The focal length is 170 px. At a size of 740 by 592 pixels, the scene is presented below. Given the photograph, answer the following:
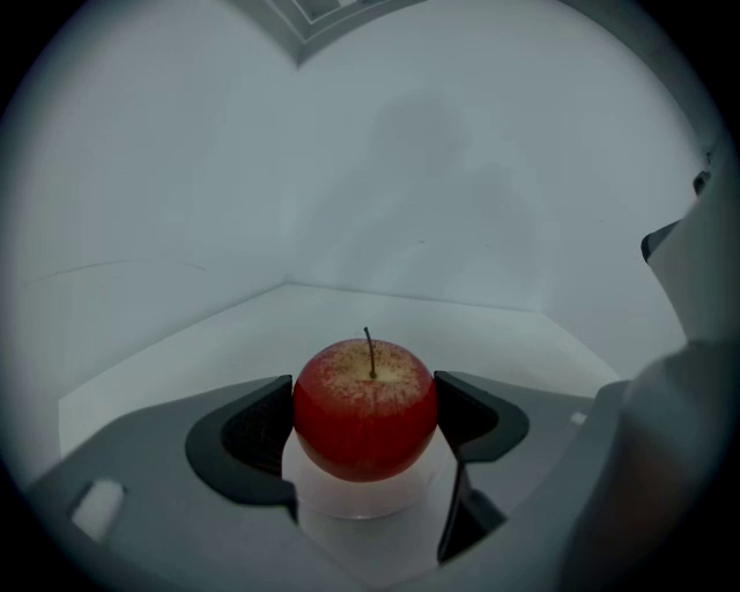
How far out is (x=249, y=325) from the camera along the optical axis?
258mm

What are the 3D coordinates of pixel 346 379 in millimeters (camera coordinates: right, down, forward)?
(-11, 41, 78)

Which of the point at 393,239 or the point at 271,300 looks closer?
the point at 271,300

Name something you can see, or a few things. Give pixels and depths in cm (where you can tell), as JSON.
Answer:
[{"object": "red apple", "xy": [364, 406], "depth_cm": 6.9}, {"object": "small white plate", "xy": [353, 500]}]

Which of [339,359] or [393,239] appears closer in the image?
[339,359]

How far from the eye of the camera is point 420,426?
7.1 centimetres

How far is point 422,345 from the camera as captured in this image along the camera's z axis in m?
0.246

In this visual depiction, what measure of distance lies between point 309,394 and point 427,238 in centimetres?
43.7

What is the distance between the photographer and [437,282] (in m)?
0.454

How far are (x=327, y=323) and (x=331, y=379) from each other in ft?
0.720

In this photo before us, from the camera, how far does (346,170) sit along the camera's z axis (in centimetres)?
40.6

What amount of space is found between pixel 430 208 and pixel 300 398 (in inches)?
18.19

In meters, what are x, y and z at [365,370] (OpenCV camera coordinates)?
(-0.002, 0.039, 0.084)

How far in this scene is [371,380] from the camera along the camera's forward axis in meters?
0.079

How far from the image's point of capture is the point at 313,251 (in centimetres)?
48.9

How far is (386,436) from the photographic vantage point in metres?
0.064

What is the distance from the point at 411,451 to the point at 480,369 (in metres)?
0.177
